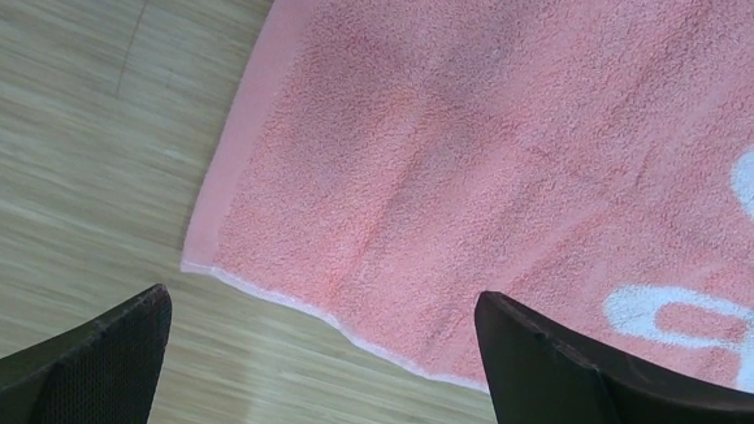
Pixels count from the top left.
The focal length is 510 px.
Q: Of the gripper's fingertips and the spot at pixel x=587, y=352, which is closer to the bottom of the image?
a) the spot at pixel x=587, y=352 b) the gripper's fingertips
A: a
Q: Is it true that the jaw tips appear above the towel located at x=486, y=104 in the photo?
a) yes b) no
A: b
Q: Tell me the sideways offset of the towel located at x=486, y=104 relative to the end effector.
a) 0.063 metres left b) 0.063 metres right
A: b
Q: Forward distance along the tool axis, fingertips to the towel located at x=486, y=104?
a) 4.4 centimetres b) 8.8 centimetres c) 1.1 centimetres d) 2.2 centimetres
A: b
